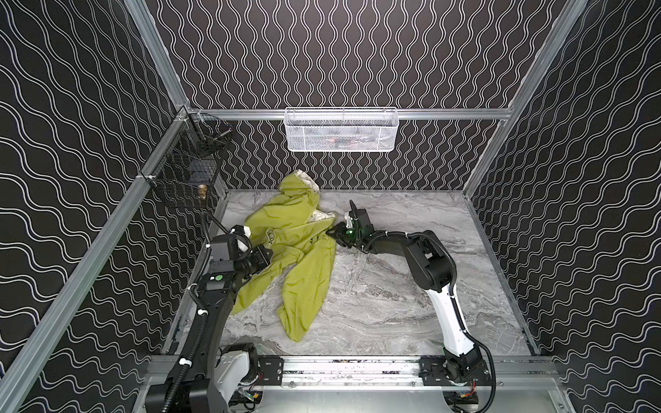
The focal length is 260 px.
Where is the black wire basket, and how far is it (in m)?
(184, 169), 0.949 m
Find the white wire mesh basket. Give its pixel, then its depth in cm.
(373, 133), 96.0 cm
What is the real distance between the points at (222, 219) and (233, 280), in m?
0.619
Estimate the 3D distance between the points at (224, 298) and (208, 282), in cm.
6.4
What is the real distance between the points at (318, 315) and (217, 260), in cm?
40.6
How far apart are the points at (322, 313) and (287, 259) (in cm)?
22.5
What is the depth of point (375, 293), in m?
0.912
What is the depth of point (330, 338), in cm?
82.1
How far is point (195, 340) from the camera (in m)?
0.452
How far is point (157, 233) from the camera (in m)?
0.801
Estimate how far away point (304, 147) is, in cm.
92.2
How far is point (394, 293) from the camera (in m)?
0.913
